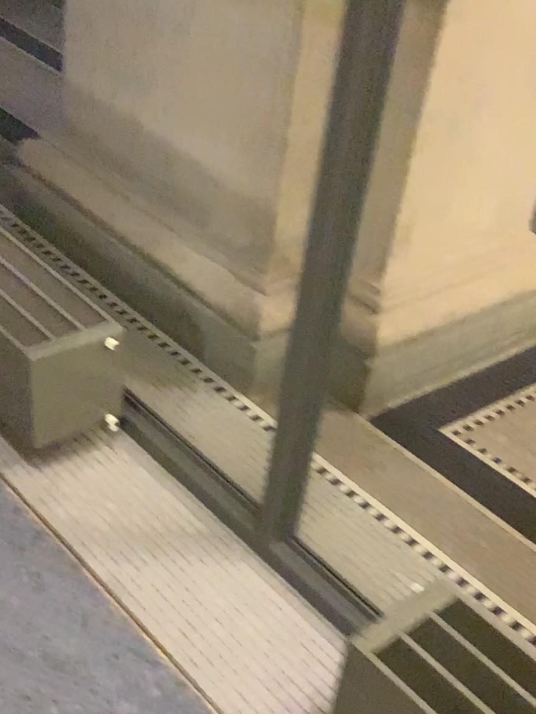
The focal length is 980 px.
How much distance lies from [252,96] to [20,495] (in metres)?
0.96

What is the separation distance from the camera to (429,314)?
2255 millimetres

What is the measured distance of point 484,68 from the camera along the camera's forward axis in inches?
78.9

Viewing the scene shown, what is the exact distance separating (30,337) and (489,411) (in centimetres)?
108

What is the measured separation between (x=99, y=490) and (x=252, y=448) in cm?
35

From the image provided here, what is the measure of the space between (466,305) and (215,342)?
60 centimetres

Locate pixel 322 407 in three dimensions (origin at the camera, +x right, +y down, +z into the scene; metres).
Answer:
(0.09, 0.08, 1.62)

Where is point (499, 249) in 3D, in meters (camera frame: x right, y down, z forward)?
(0.56, -0.26, 2.38)

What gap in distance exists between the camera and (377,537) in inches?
75.2

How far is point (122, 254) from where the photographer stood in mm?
2516

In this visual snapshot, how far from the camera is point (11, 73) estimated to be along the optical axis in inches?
150

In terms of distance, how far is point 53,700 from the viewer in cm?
147

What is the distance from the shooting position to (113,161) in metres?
2.51

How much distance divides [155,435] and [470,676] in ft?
2.92

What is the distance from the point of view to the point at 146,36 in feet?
7.48

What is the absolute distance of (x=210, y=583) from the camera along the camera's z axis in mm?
1722

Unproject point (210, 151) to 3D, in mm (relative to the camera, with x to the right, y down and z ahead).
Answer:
(-128, -461, 2266)
